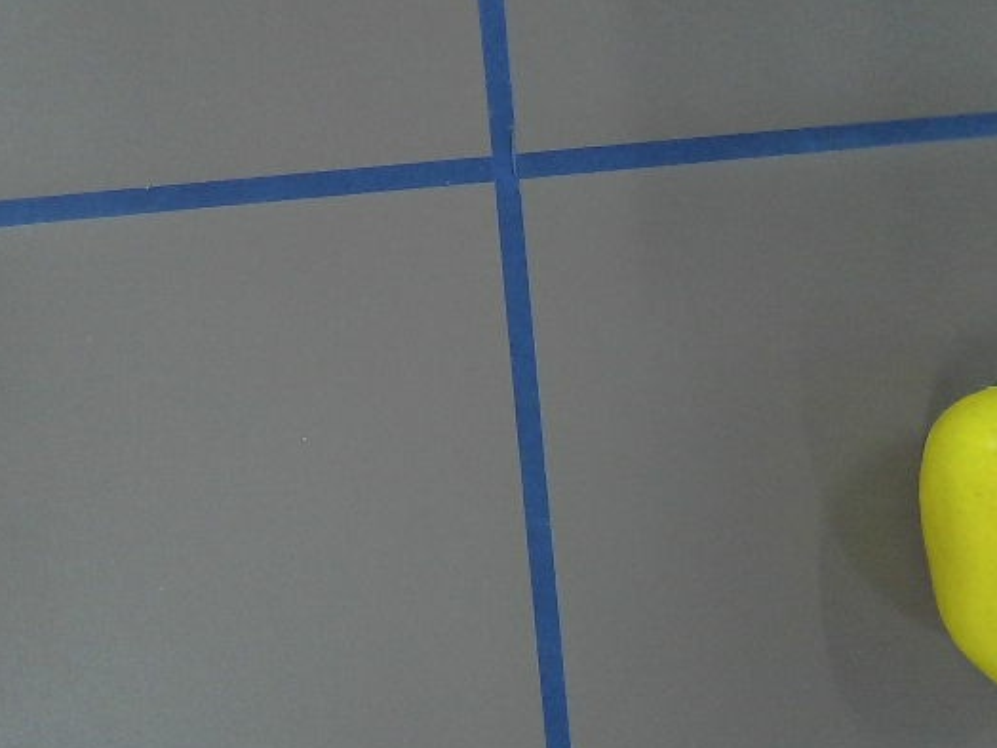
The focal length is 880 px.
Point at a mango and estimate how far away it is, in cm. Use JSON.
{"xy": [990, 558], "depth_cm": 31.2}
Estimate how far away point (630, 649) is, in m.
0.367
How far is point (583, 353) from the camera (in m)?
0.364
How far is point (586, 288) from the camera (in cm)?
36.3
